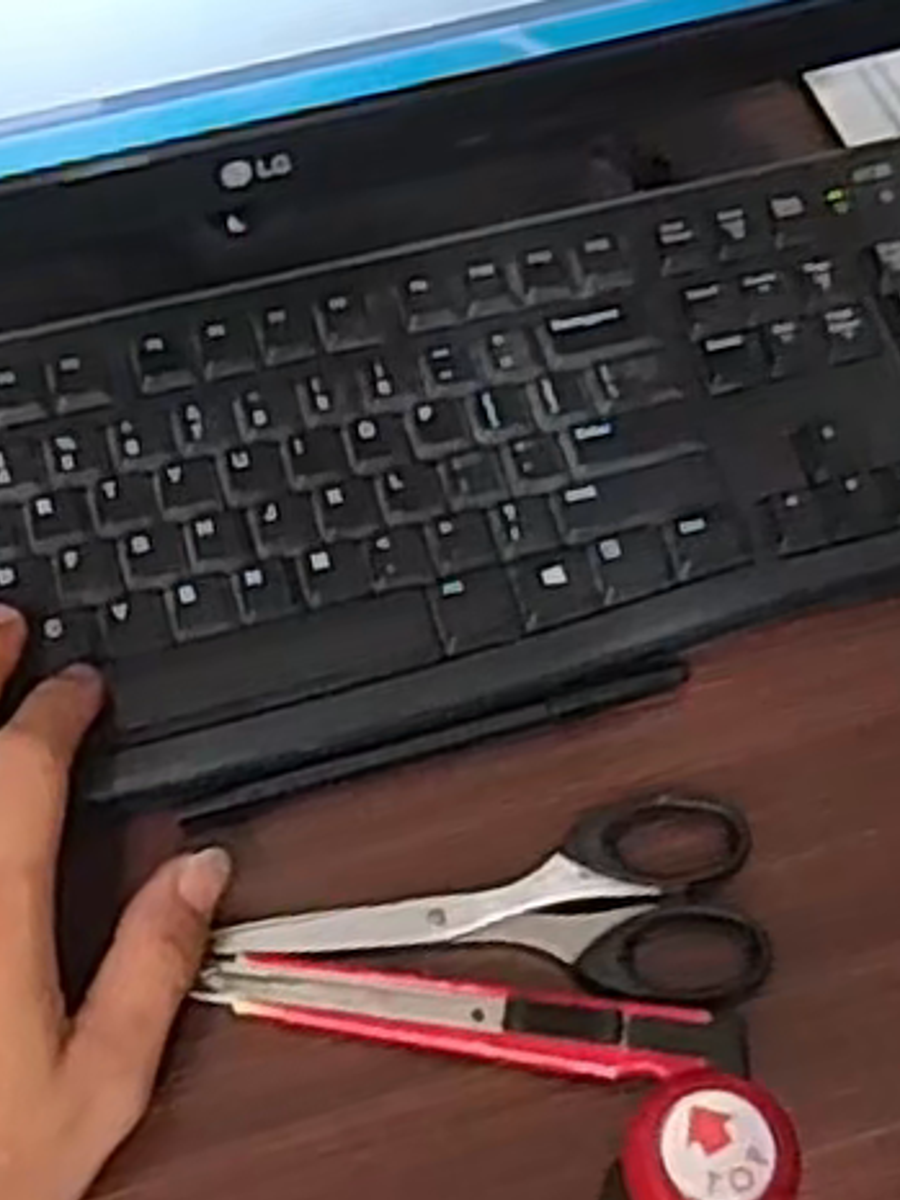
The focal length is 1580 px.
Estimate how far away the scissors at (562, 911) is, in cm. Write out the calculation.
Opposite edges: (221, 928), (766, 981)
Physical span across the view: about 14.5 cm
Apparent span = sqrt((766 - 221)^2 + (981 - 928)^2) = 548 px
Distance from the camera = focal length * physical span / apparent span = 1580 * 14.5 / 548 = 41.8 cm
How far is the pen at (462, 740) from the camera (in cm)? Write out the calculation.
Opposite edges: (180, 817), (690, 670)
Physical span across the view: about 14.8 cm
Apparent span = sqrt((690 - 180)^2 + (817 - 670)^2) = 531 px
Distance from the camera = focal length * physical span / apparent span = 1580 * 14.8 / 531 = 44.0 cm
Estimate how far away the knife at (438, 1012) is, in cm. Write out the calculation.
Opposite edges: (194, 987), (747, 1056)
Physical span across the view: about 14.0 cm
Apparent span = sqrt((747 - 194)^2 + (1056 - 987)^2) = 557 px
Distance from the camera = focal length * physical span / apparent span = 1580 * 14.0 / 557 = 39.7 cm
